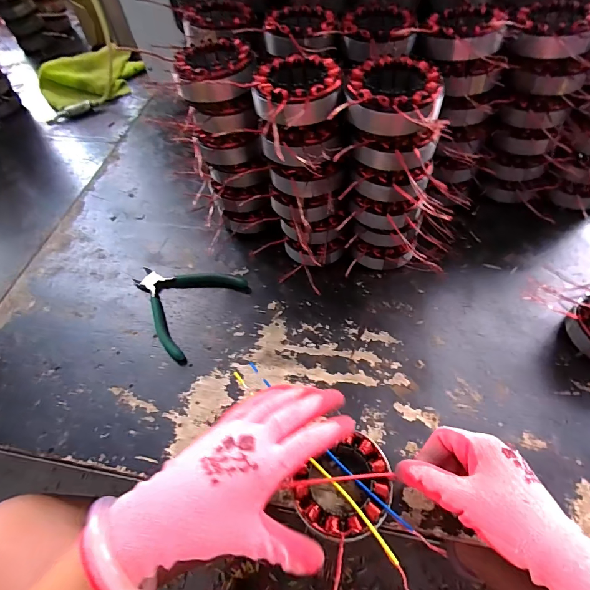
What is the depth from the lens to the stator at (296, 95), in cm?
35.9
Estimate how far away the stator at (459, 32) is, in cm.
41.1
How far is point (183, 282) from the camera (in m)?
0.473
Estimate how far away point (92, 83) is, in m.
0.763
